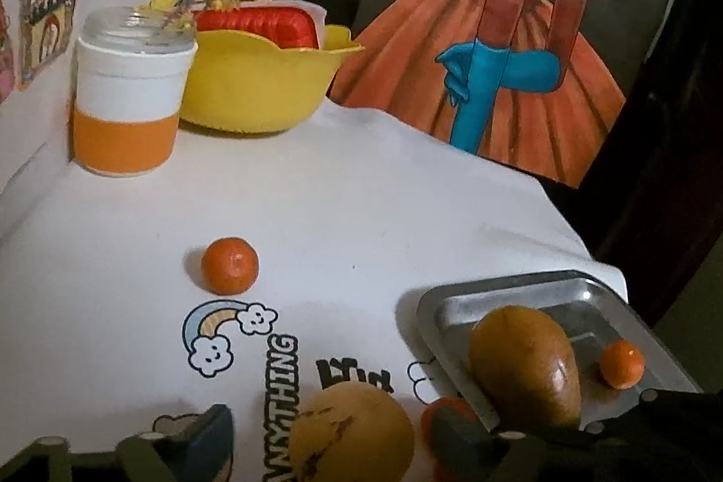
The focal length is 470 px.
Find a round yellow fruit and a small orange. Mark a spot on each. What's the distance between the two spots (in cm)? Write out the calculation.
Round yellow fruit: at (351, 447), depth ≈ 15.2 cm
Small orange: at (229, 266), depth ≈ 22.7 cm
Offset in the image plane ≈ 8.9 cm
Depth offset = 22.7 − 15.2 = 7.5 cm
Straight-line distance = √(offset in the image plane² + depth offset²) = √(8.9² + 7.5²) = 11.6 cm
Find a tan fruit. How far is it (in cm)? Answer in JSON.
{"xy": [522, 357], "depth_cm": 20.5}
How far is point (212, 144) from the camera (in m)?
0.367
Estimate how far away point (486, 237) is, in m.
0.385
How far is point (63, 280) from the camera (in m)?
0.208
